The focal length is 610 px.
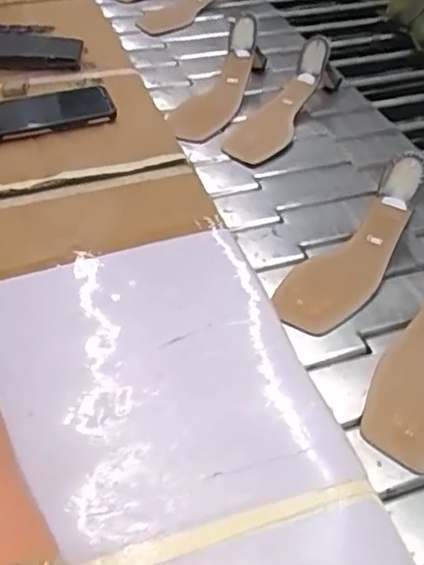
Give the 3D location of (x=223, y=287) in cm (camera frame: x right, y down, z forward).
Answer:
(1.0, 0.4, 53.7)

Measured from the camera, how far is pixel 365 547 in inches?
15.16

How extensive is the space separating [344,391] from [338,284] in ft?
0.385

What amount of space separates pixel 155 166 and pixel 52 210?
120mm

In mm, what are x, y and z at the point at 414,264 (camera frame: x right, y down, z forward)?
(210, -19, 634)

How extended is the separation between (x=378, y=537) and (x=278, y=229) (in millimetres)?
353

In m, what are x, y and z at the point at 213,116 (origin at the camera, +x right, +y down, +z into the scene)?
(0.002, -0.213, 0.790)

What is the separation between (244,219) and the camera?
679 mm

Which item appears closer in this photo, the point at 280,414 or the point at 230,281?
the point at 280,414

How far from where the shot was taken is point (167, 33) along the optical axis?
3.275 feet

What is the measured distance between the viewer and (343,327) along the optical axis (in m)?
0.567

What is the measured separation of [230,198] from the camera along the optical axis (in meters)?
0.710

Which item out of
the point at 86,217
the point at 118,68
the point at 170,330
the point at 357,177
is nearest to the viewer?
the point at 170,330

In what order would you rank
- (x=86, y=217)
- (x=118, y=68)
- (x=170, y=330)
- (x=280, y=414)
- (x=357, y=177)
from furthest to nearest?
1. (x=118, y=68)
2. (x=357, y=177)
3. (x=86, y=217)
4. (x=170, y=330)
5. (x=280, y=414)

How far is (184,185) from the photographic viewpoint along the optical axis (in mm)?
637

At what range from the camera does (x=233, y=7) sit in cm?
105.0

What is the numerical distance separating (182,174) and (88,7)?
47.1 centimetres

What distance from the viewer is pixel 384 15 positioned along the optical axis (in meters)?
1.064

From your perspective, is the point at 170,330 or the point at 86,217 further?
the point at 86,217

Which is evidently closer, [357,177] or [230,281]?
[230,281]

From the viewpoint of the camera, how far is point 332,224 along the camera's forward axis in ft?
2.185

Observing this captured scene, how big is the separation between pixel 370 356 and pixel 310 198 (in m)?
0.228

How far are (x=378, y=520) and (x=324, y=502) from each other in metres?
0.036
